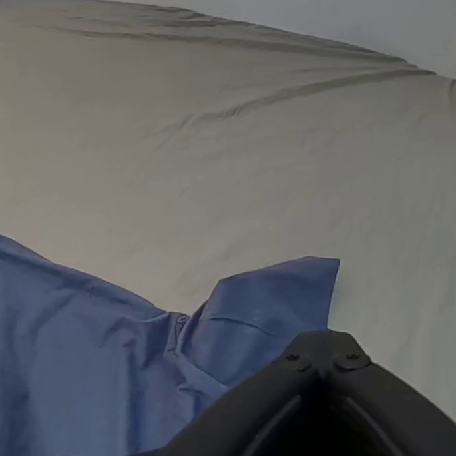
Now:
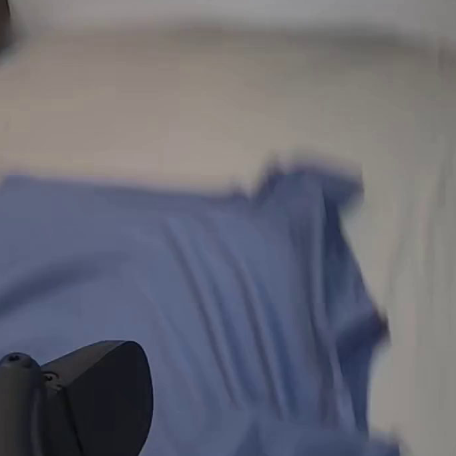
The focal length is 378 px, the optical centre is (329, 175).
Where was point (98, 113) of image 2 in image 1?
[23, 113]
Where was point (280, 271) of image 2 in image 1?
hidden
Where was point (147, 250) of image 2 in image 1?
[26, 353]
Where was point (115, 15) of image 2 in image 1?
out of view
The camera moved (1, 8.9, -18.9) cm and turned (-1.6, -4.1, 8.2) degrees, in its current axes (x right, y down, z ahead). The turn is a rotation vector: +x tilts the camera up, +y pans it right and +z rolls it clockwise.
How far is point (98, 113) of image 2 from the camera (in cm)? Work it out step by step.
In image 1: (23, 113)
Lens distortion: too large to triangulate
Depth ≈ 73.2 cm
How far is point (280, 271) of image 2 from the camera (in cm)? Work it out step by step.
In image 1: hidden, so can't triangulate
Depth ≈ 45.2 cm
